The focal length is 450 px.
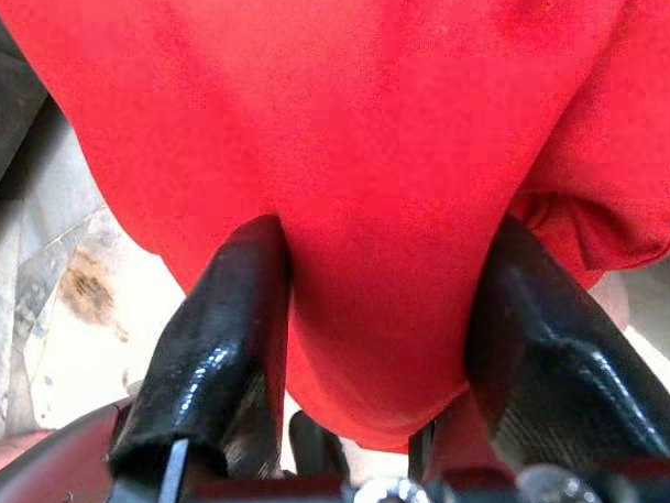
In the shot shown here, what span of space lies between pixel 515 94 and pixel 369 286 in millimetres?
35

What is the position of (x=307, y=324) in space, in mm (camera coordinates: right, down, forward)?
(-6, 15, 88)

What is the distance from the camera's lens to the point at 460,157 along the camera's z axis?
0.061 m

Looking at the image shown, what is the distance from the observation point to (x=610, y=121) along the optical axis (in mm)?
71

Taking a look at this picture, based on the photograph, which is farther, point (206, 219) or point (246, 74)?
point (206, 219)

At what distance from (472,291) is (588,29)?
0.132 feet

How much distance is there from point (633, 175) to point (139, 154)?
4.53 inches

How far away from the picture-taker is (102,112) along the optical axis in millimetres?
120

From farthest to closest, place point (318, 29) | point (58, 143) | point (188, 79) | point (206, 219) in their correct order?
1. point (58, 143)
2. point (206, 219)
3. point (188, 79)
4. point (318, 29)

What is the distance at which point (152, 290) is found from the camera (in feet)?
2.563

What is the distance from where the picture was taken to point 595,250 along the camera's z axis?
8.6 cm

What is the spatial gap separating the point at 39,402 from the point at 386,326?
3.589ft

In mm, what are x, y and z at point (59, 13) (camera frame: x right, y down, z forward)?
(-68, -59, 108)

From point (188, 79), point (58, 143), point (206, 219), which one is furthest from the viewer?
point (58, 143)

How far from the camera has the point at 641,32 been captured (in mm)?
67

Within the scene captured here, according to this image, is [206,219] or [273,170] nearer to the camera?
[273,170]

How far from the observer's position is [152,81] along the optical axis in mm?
103

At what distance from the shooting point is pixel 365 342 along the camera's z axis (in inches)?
3.11

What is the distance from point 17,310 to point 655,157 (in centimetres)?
120.0

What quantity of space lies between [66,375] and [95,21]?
96.5 cm

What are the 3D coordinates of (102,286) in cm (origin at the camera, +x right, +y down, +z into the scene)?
(-45.3, 6.9, 85.4)

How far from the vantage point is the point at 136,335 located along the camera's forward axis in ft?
2.593

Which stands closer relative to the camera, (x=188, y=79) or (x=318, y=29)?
(x=318, y=29)
